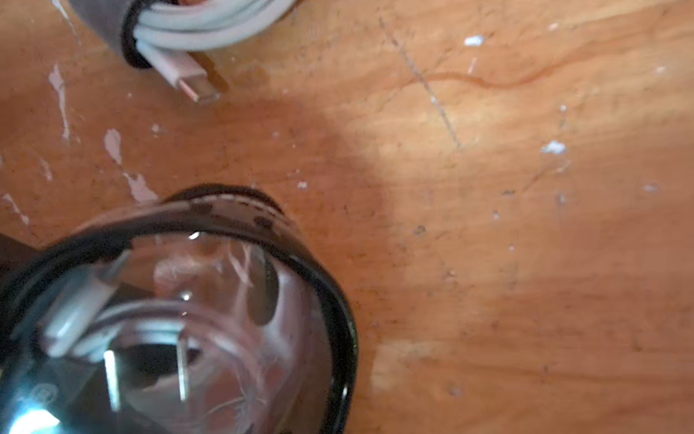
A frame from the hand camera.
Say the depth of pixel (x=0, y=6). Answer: 13.6 cm
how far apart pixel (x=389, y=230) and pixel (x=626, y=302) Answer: 5.0 cm
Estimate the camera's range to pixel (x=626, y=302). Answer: 8.8 cm
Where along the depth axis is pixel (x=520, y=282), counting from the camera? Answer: 9.3 cm
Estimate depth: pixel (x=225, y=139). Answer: 11.3 cm
